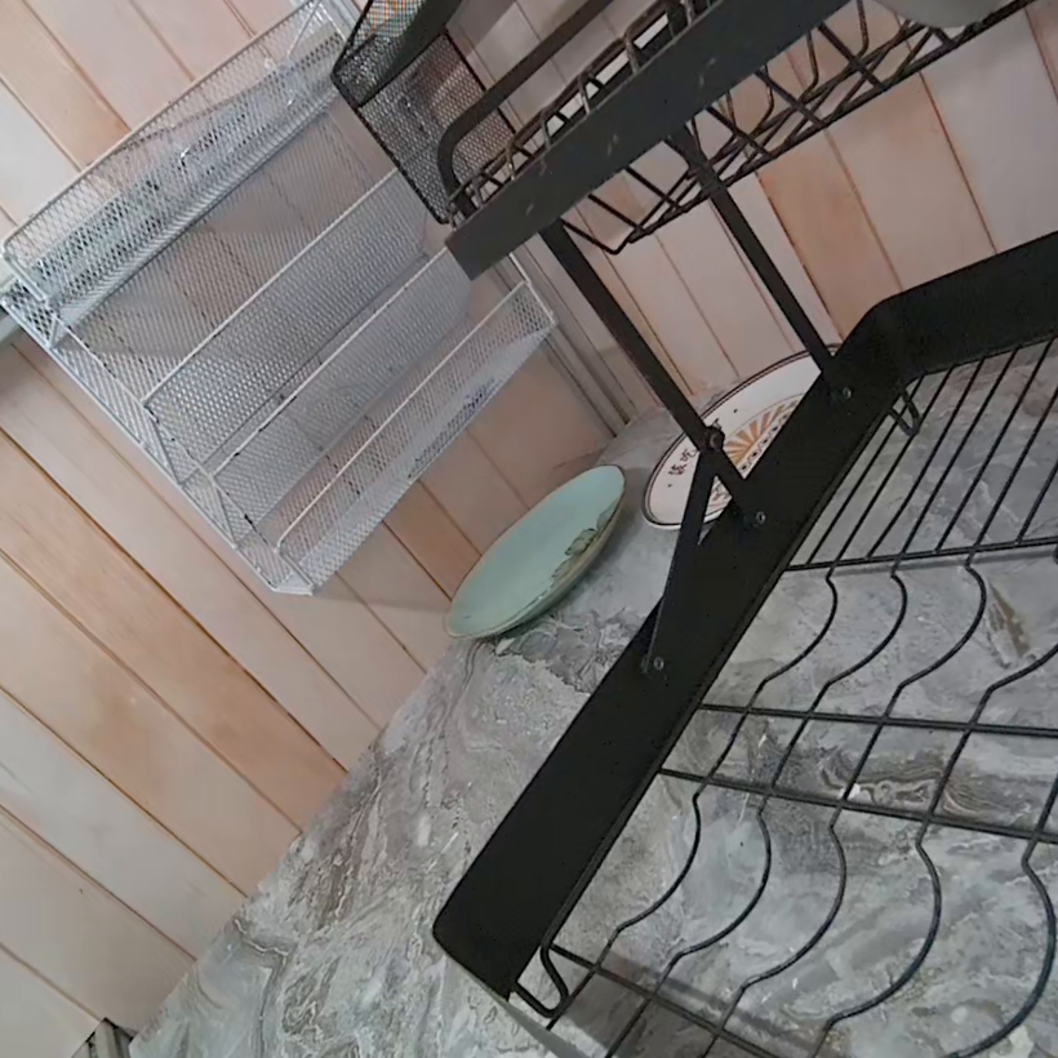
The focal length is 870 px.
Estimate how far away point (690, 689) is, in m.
0.43
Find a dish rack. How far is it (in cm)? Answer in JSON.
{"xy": [341, 396], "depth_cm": 69.8}
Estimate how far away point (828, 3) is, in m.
0.19
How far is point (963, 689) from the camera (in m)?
0.35
